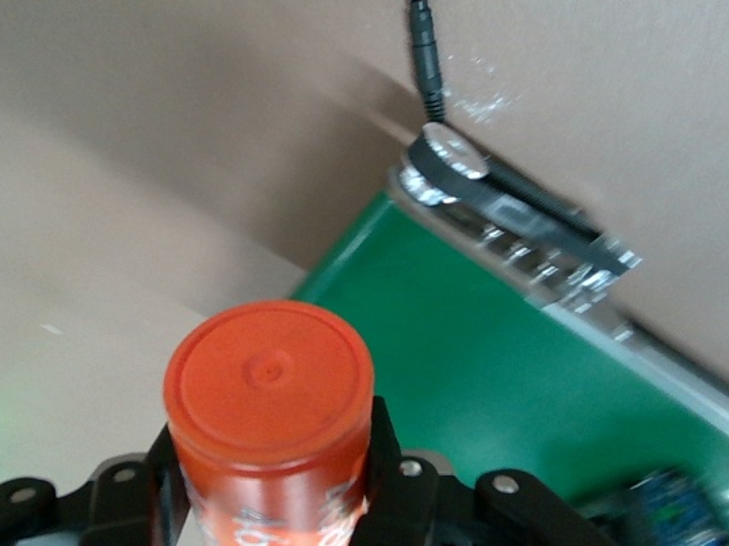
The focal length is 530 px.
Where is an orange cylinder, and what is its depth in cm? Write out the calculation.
Location: (267, 384)
Edges: (168, 423), (370, 423)
Size in pixels = 370 - 168 = 202 px
Real size ~ 4.2 cm
Depth = focal length * real size / size in pixels = 530 * 4.2 / 202 = 11.0 cm
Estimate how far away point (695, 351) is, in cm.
30.0
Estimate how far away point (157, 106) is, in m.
0.26
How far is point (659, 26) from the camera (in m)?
0.21
